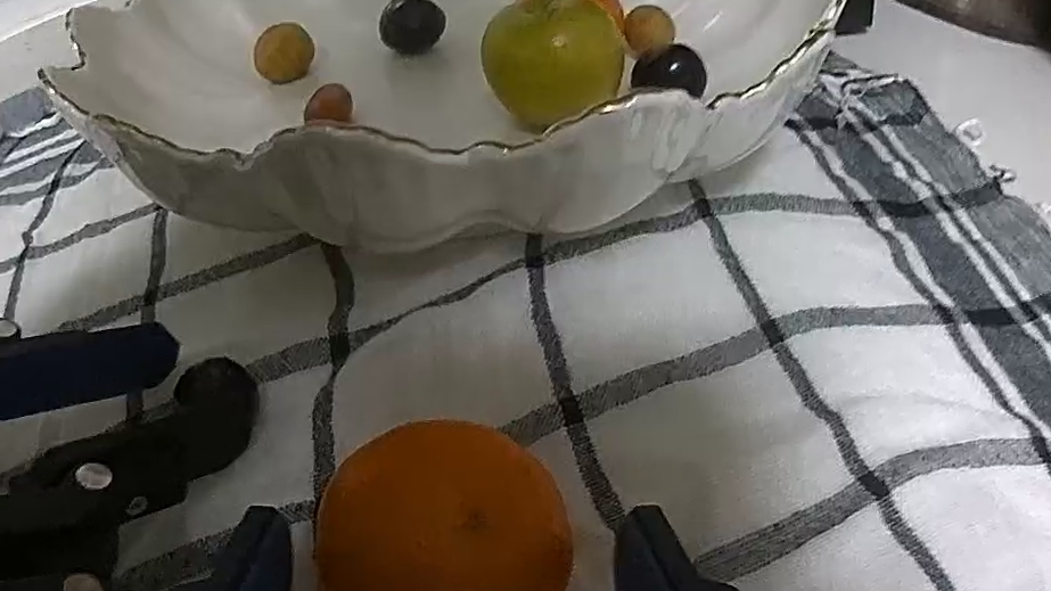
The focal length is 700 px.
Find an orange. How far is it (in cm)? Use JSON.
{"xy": [445, 550], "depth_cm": 11.1}
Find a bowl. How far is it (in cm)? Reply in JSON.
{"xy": [433, 159], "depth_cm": 13.8}
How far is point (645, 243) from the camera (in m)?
0.205
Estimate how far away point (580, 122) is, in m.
0.132
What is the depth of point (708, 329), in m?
0.180
